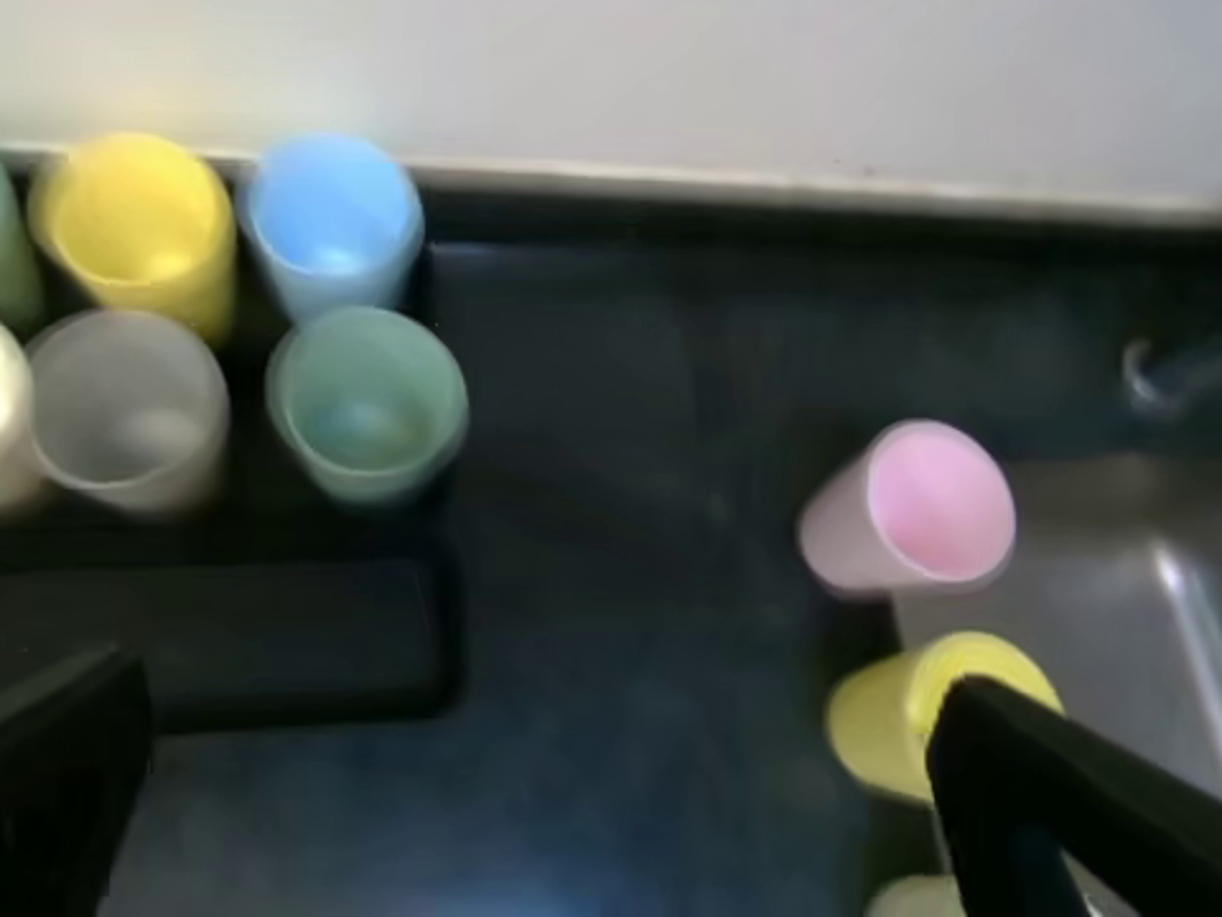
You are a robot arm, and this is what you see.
> The pink cup located at x=910, y=518 sits toward which compass direction, east or west, if this photo was taken with the camera level and looking north?
east
> Which direction, left or right, in the image should the pink cup located at x=910, y=518 be carried to place it onto the yellow cup located at x=128, y=199?
left
